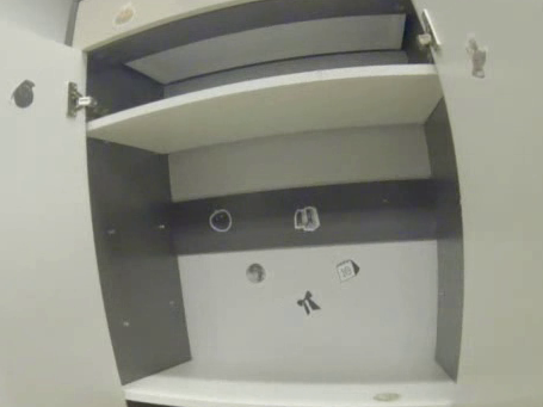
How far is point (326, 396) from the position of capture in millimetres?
469

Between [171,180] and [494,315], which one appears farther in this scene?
[171,180]

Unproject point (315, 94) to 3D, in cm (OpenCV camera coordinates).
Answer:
(5.7, -16.2, 48.1)

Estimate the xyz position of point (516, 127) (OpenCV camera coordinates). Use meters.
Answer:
(0.163, -0.069, 0.219)

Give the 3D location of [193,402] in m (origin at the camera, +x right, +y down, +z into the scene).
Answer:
(-0.110, 0.315, 0.464)

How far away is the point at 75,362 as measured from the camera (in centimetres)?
42.6

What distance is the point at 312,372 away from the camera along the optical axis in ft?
1.990

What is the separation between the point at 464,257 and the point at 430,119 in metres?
0.312

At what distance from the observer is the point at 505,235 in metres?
0.263

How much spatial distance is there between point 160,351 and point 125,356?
0.117 meters

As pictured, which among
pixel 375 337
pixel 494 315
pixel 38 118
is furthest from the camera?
pixel 375 337

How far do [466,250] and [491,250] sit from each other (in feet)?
0.251

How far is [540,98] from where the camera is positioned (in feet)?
0.573

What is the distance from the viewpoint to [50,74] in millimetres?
451

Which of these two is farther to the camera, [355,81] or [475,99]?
[355,81]

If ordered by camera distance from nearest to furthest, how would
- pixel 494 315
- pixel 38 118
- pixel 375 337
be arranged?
pixel 494 315 → pixel 38 118 → pixel 375 337

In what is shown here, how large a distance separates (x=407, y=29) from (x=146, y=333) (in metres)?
0.752

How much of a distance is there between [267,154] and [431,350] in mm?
539

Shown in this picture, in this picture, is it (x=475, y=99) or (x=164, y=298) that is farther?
(x=164, y=298)

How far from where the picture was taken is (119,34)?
493 mm

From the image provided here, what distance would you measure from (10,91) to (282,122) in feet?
1.329

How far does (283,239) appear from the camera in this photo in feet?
2.423

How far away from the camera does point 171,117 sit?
1.713ft
